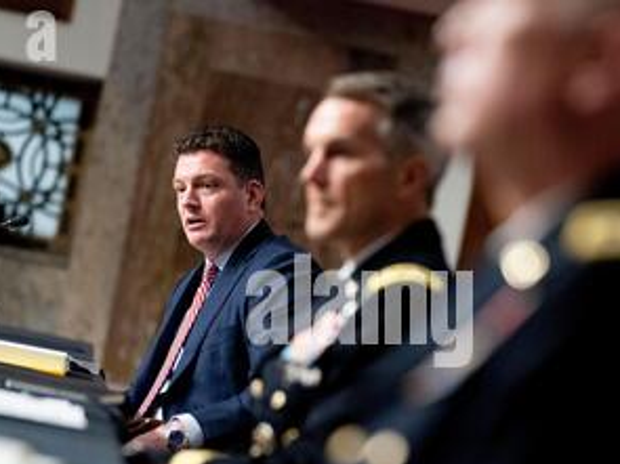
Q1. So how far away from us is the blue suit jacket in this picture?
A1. ~4.03 metres.

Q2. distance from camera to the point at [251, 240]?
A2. ~4.23 metres.

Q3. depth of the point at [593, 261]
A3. ~2.10 metres.

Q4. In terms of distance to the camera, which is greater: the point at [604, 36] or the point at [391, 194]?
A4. The point at [391, 194].

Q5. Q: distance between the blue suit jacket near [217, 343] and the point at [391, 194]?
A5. ~1.20 metres.

